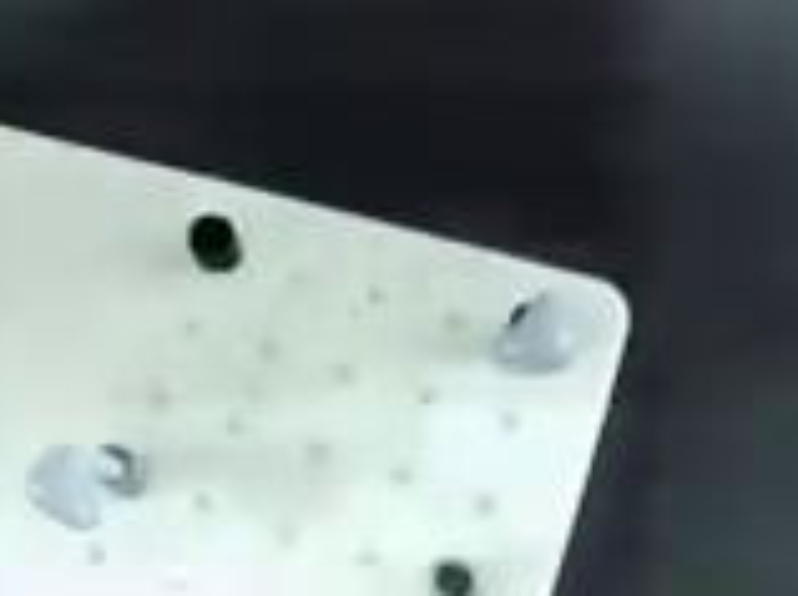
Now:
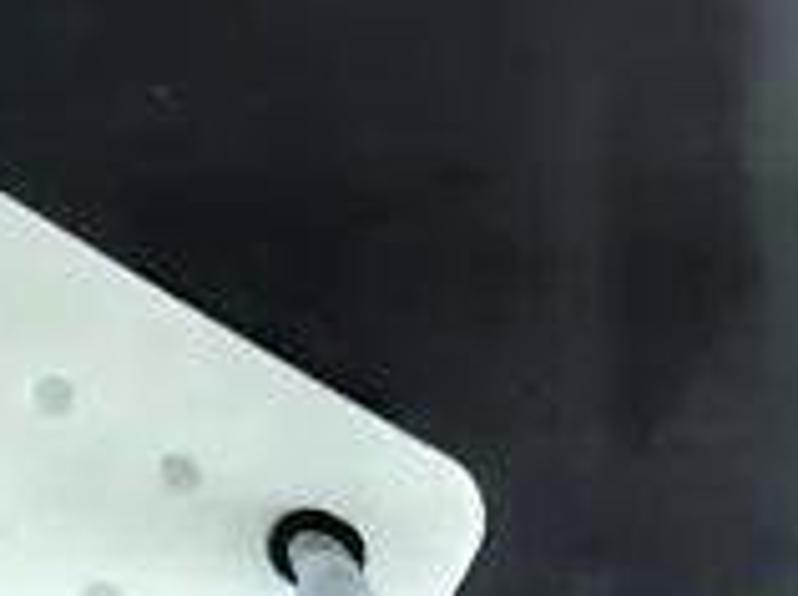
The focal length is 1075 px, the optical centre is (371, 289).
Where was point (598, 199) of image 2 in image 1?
[649, 134]
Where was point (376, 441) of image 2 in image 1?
[558, 280]
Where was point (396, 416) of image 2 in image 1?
[567, 271]
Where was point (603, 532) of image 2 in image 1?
[705, 309]
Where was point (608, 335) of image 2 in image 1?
[676, 203]
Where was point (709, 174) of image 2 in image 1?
[711, 105]
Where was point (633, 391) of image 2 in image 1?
[700, 229]
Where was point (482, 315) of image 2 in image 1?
[600, 209]
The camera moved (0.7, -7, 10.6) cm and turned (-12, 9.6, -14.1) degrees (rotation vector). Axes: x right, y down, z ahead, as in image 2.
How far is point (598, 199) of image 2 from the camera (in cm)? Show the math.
Same point in image 1: (649, 134)
Lens distortion: too large to triangulate
Estimated depth: about 16.2 cm
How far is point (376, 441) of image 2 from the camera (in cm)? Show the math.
Same point in image 1: (558, 280)
Lens distortion: small
With the camera's turn undone = (558, 280) rotated by (12, -9.6, 14.1) degrees = (403, 79)
Disparity in y = 79 - 441 = -362 px
Pixels from centre = 79 - 289 = -210 px
Depth = (focal length * move down - pixels from centre * move ahead) / disparity = (1075 * (-7) - (-210) * 10.6) / (-362) = (-7525 - (-2226)) / (-362) = -5299 / (-362) = 14.6 cm
